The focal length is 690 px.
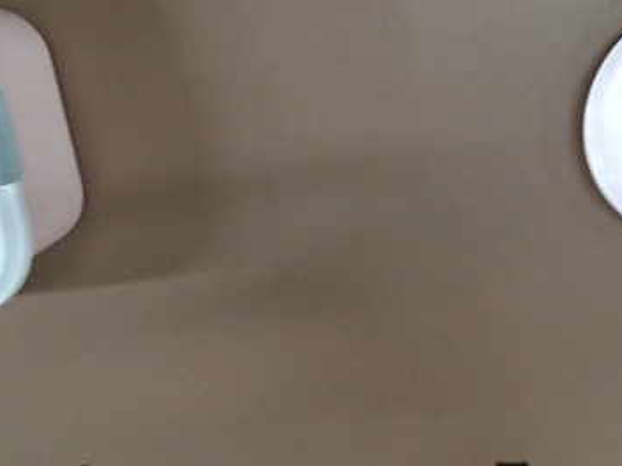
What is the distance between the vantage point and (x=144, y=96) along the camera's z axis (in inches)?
22.63

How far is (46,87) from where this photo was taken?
0.550 m

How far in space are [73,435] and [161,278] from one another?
19.4 centimetres

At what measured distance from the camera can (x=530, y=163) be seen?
0.534 metres

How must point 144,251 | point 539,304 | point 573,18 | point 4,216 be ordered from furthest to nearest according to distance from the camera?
point 144,251
point 539,304
point 573,18
point 4,216

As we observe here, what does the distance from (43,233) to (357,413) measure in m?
0.307

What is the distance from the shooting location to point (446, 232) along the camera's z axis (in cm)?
55.9

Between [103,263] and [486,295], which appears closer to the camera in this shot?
[486,295]

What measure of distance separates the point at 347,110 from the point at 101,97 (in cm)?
20.8

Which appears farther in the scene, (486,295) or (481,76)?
(486,295)

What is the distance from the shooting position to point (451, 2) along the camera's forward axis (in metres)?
0.514

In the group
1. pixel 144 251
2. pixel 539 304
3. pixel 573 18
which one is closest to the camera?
pixel 573 18

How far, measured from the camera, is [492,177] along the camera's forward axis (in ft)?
1.777

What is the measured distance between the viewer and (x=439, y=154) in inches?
21.44

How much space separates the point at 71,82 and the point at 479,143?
0.343 m

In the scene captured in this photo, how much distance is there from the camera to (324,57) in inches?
21.30

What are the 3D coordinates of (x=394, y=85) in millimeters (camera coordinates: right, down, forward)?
(67, -117, 537)

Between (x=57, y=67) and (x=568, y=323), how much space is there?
1.570ft

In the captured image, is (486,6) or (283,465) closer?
(486,6)

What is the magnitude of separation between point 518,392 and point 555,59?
28.0cm

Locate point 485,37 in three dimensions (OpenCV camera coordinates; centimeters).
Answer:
(13.3, -15.0, 51.6)

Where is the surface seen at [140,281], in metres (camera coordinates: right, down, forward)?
(-0.152, 0.043, 0.618)

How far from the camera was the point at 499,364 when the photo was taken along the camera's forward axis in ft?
1.903
